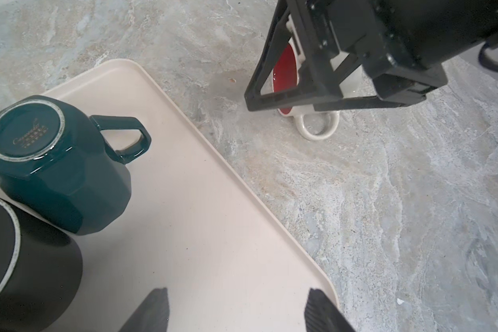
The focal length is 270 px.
left/right distance from the fingertips to the dark teal mug
No need to be exact.
=> Left by 12cm.
Tell me whether the jaws would still fall short of the dark teal mug once pushed 11cm along their axis.
=> No.
